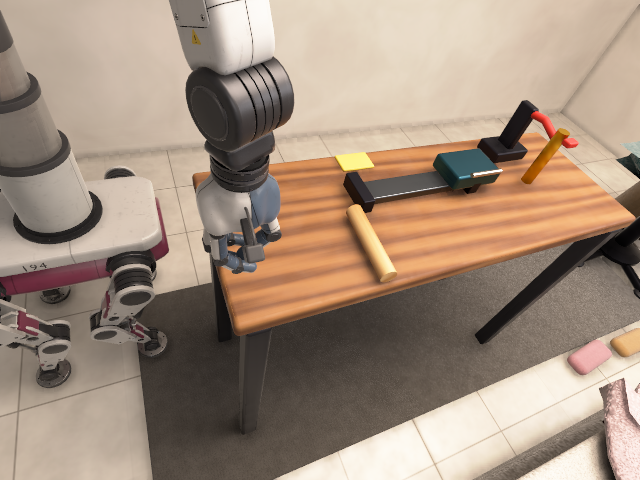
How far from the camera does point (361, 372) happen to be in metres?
1.41

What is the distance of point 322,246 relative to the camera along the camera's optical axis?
77.0cm

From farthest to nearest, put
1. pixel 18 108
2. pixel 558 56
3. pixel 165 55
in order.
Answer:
pixel 558 56 → pixel 165 55 → pixel 18 108

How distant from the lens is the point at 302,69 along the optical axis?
197.3cm

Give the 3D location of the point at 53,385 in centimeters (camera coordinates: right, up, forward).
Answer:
(-85.3, -46.6, 120.7)

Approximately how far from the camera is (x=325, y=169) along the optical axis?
92.8cm

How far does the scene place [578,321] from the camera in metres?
1.74

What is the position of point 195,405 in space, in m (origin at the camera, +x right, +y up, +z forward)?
(-0.411, -0.546, 1.244)

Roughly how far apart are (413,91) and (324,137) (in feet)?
2.08

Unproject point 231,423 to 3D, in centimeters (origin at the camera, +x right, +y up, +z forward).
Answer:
(-28.8, -59.7, 122.8)

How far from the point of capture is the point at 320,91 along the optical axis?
211.7 centimetres

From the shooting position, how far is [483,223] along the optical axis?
90.0 centimetres

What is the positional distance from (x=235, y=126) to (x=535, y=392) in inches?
65.40

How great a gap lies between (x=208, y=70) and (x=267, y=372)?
48.22 inches

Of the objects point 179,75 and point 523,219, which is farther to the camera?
point 179,75

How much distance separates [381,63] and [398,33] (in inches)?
6.70

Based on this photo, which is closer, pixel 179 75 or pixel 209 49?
pixel 209 49

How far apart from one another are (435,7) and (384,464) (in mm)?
2139

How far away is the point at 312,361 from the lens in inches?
55.37

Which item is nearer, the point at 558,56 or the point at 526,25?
the point at 526,25

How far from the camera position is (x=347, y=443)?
49.14 inches

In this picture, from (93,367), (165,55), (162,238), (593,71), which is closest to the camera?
(162,238)

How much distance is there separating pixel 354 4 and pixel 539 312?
169.6 centimetres
